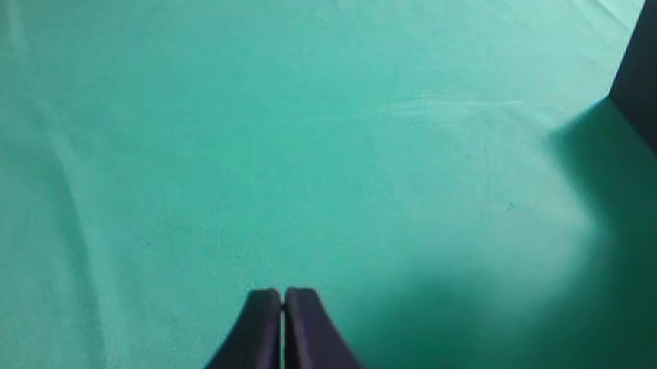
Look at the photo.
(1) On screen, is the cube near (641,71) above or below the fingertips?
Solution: above
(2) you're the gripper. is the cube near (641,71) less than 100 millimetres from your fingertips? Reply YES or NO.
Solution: NO
